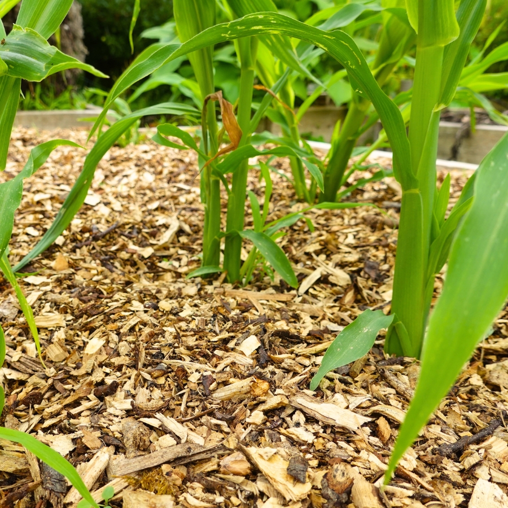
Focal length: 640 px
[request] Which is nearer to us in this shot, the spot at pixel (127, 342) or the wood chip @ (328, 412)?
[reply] The spot at pixel (127, 342) and the wood chip @ (328, 412) differ in depth, and the closer of them is the wood chip @ (328, 412).
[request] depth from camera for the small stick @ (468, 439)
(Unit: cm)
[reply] In camera coordinates, the small stick @ (468, 439) has a depth of 47.5 centimeters.
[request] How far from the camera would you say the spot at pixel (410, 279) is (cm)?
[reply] The depth of the spot at pixel (410, 279) is 50.4 centimeters.
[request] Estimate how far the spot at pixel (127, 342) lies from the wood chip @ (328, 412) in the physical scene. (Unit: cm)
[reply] The actual distance between the wood chip @ (328, 412) and the spot at pixel (127, 342) is close to 19.1 centimeters.
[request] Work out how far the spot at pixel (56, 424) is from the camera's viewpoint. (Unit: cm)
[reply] The spot at pixel (56, 424) lies at roughly 48.7 centimeters from the camera.
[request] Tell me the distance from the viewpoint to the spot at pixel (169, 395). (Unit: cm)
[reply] The distance between the lens and the spot at pixel (169, 395) is 51.6 centimeters.
